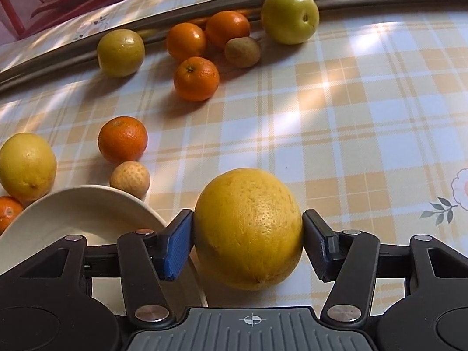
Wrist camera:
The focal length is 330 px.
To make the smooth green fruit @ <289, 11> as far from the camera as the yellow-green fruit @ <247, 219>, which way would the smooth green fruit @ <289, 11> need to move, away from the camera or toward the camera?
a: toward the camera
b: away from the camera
a
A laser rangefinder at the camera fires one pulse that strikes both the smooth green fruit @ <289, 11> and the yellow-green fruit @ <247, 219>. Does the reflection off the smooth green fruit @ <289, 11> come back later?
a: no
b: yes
b
